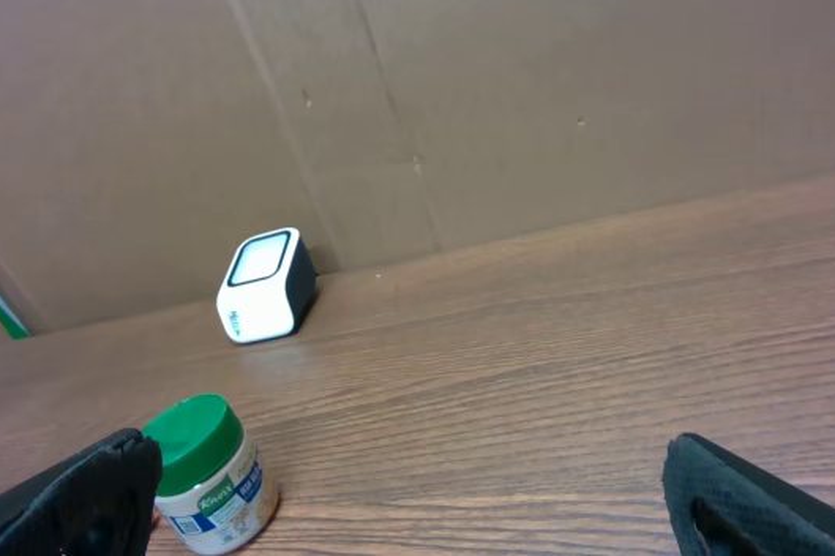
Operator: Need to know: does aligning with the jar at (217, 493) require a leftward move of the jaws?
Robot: Yes
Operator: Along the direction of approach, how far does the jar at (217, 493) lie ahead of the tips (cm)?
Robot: 15.1
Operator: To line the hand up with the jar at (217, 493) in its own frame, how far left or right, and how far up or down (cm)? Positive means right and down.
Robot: -12.4, 17.9
